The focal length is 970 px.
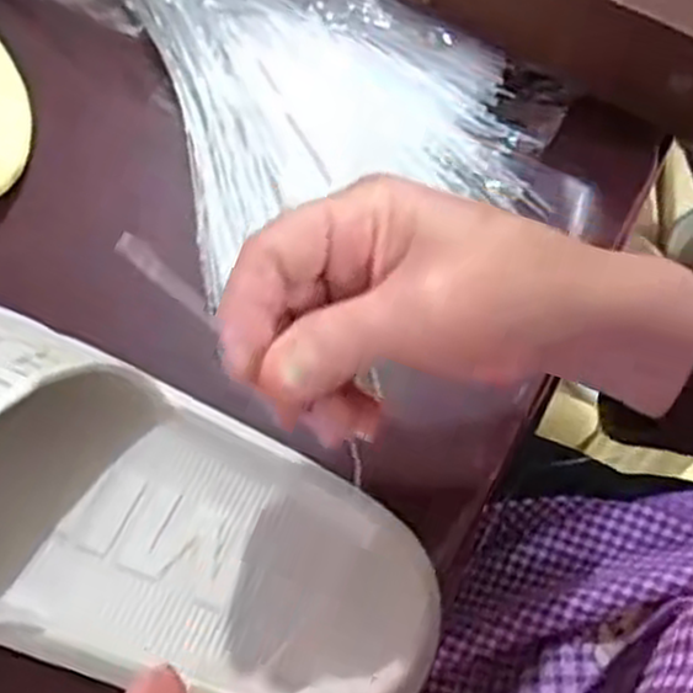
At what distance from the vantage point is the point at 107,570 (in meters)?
0.367

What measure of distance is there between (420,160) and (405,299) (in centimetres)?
17.3

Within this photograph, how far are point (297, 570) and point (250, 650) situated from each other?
0.031 meters

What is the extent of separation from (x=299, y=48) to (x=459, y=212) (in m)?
0.187

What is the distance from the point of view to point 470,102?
0.459 metres

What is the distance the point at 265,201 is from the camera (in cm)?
43.7

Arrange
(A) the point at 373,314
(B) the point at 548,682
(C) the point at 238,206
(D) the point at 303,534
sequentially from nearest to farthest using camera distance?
(A) the point at 373,314 < (D) the point at 303,534 < (C) the point at 238,206 < (B) the point at 548,682

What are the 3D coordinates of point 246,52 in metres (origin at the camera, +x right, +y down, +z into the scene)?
(-0.047, -0.141, 0.456)

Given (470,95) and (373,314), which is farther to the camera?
(470,95)

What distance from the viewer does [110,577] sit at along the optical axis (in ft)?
1.197

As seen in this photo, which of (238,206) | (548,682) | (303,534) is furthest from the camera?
(548,682)

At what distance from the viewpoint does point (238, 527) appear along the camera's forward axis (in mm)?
374

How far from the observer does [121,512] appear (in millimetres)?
380

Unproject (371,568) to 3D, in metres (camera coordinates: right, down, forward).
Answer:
(0.010, 0.080, 0.367)

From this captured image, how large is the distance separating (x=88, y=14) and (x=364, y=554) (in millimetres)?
305

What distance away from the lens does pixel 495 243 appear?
0.979 feet

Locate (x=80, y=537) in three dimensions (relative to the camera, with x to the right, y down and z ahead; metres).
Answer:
(-0.096, 0.068, 0.373)

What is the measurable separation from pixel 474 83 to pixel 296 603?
9.98 inches

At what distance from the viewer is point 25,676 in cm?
36.2

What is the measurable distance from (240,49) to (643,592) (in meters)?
0.342

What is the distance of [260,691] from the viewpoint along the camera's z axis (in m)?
0.346

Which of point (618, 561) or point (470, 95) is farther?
point (618, 561)

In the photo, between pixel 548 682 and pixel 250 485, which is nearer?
pixel 250 485
